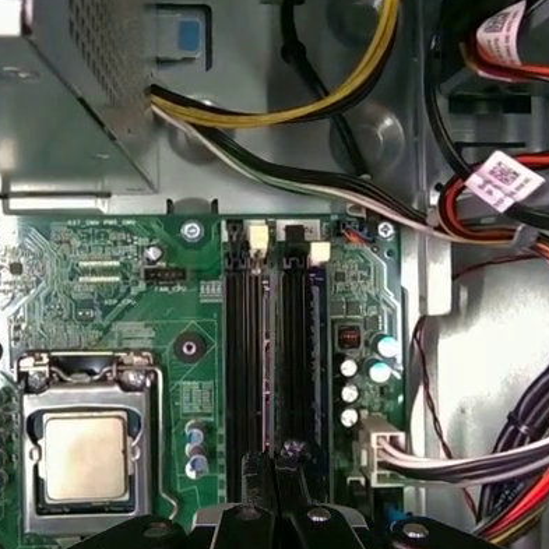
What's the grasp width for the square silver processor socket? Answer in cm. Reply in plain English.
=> 3.0 cm
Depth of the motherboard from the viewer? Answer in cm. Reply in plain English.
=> I'd say 20.0 cm.
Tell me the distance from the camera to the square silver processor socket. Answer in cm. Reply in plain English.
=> Close to 19.9 cm.
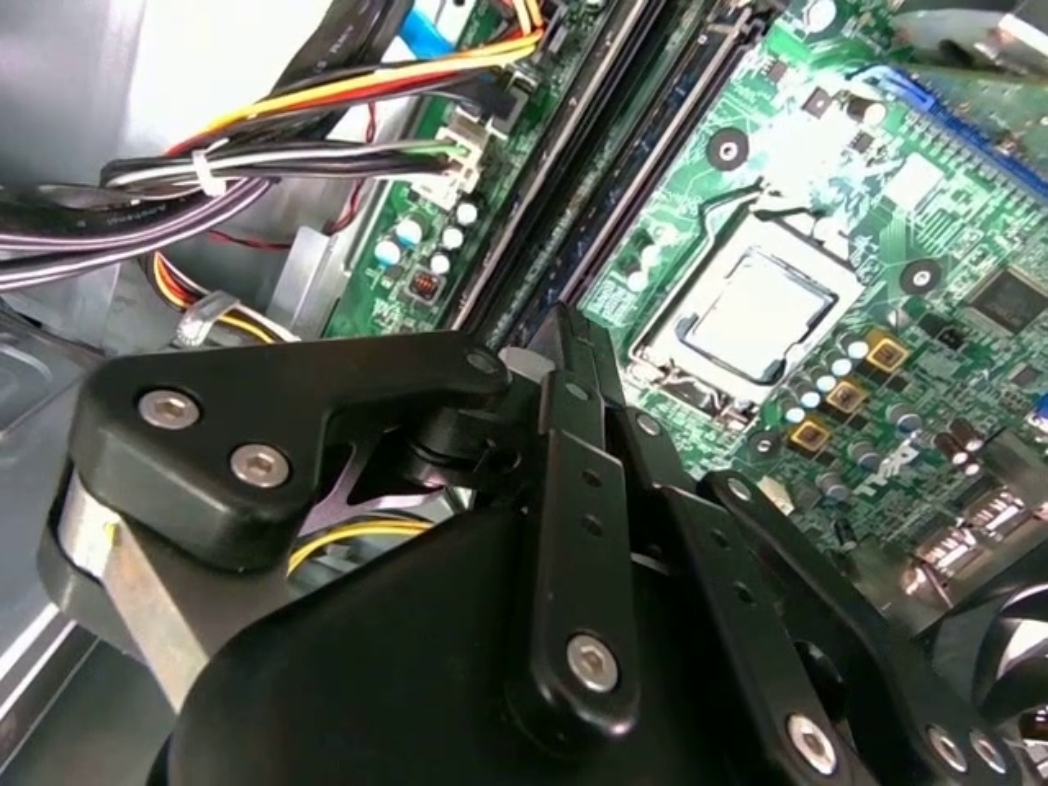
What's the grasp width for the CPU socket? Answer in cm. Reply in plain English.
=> 6.6 cm
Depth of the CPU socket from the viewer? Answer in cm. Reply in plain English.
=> I'd say 20.3 cm.
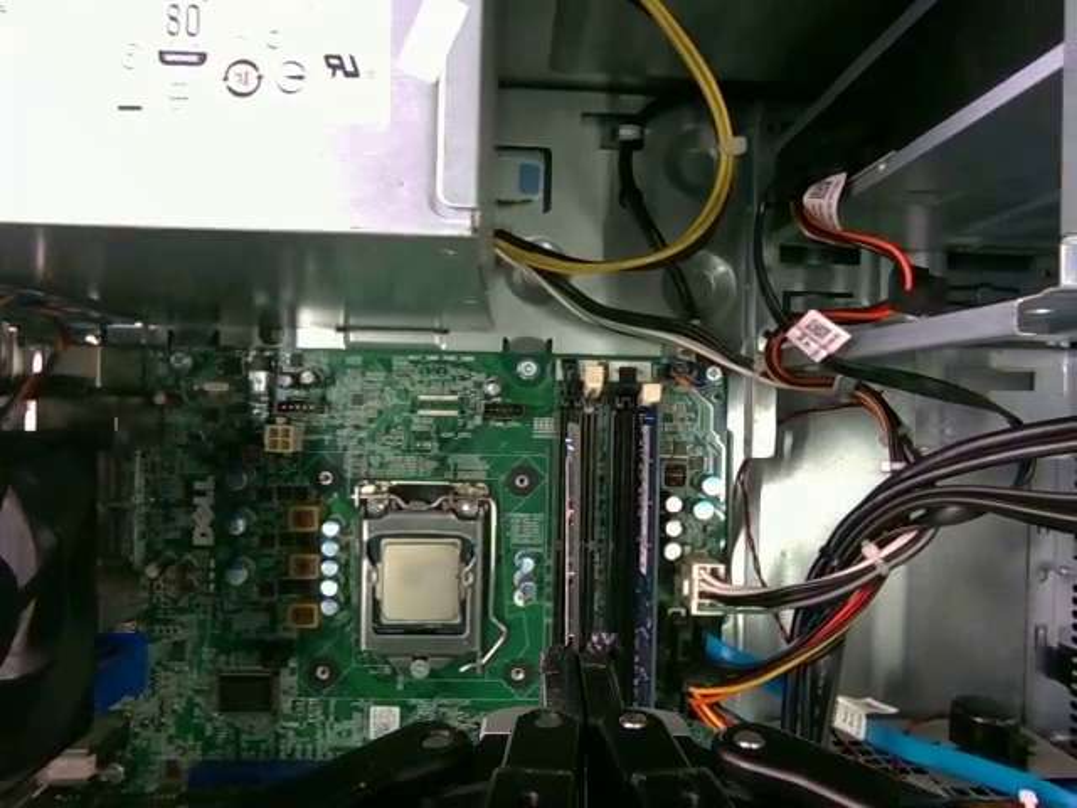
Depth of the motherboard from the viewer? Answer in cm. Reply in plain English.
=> I'd say 25.1 cm.
